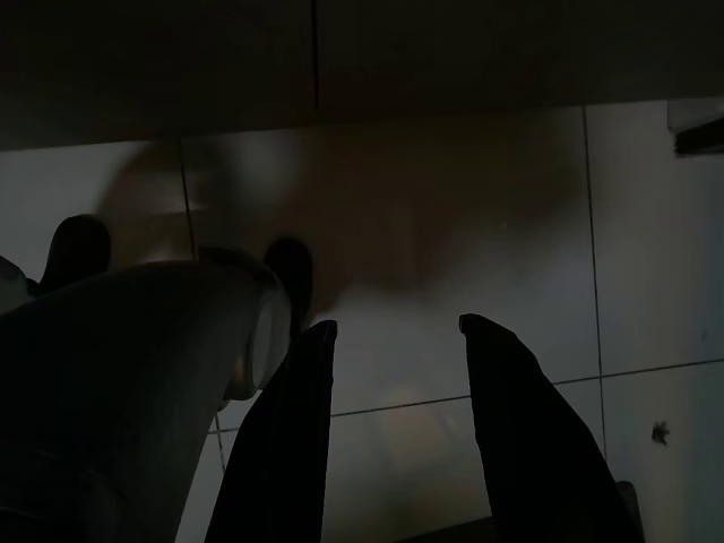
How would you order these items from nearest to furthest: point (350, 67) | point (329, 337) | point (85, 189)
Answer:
point (329, 337) → point (350, 67) → point (85, 189)

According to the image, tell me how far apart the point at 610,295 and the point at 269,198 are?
48.9 cm

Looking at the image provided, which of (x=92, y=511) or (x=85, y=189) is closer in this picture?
(x=92, y=511)

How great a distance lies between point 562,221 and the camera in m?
0.625

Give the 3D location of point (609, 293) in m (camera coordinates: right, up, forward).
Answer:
(0.350, -0.052, 0.639)

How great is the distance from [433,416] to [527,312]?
0.195 meters

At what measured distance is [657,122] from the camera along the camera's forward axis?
2.059 feet

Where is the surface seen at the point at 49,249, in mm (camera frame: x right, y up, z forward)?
(-389, 9, 569)

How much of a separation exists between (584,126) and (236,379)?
1.908ft

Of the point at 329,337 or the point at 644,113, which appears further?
the point at 644,113

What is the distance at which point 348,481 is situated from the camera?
62.3 cm

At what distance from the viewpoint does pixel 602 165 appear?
624 mm

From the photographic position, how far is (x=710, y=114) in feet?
1.899

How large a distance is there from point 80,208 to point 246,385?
44.7 centimetres

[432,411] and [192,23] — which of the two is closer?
[192,23]

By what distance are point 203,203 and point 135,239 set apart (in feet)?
0.318

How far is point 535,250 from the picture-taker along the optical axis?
0.625m

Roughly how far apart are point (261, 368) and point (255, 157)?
1.205ft

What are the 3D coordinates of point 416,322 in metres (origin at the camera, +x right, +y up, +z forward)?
(0.076, -0.088, 0.617)

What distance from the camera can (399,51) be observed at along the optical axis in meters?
0.334

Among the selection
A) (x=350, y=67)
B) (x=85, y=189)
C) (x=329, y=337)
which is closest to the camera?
(x=329, y=337)

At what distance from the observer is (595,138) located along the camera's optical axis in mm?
621

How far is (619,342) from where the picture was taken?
646 millimetres
